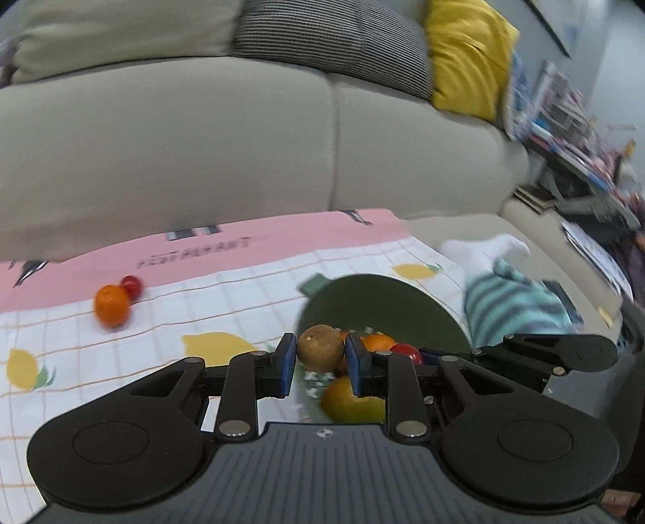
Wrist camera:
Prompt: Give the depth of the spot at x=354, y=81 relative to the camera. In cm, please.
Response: 53.1 centimeters

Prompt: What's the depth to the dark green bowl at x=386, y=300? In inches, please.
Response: 13.3 inches

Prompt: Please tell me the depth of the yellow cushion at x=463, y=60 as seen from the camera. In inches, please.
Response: 22.5 inches

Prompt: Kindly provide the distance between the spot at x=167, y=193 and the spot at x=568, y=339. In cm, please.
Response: 49.1 centimeters

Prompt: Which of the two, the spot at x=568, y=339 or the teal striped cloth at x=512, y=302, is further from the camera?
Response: the teal striped cloth at x=512, y=302

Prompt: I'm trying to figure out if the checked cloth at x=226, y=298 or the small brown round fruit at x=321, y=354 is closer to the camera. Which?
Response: the small brown round fruit

